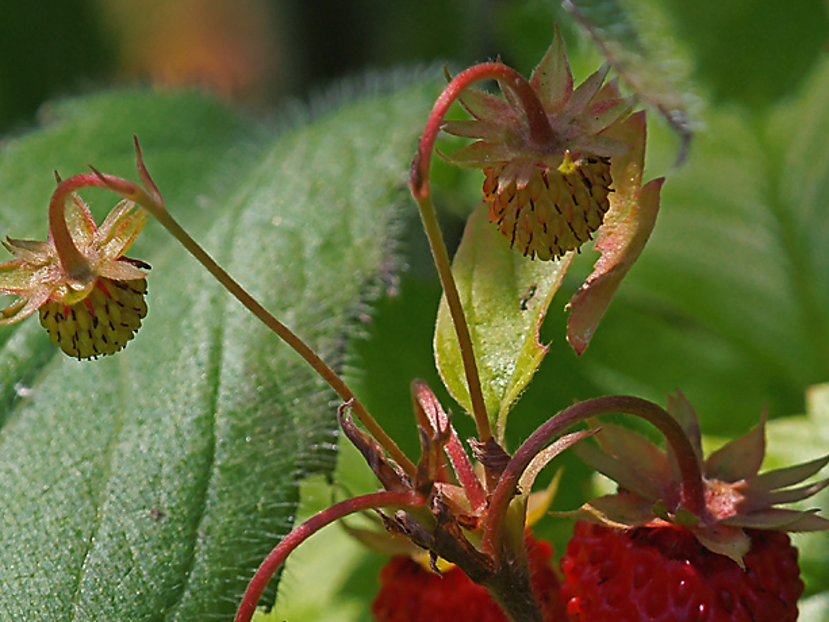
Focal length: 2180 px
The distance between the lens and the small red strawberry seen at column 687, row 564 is 11.7 centimeters.
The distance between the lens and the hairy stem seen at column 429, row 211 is 10.7 centimeters.
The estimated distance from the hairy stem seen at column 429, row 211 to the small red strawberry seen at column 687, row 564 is 2.4 centimeters.
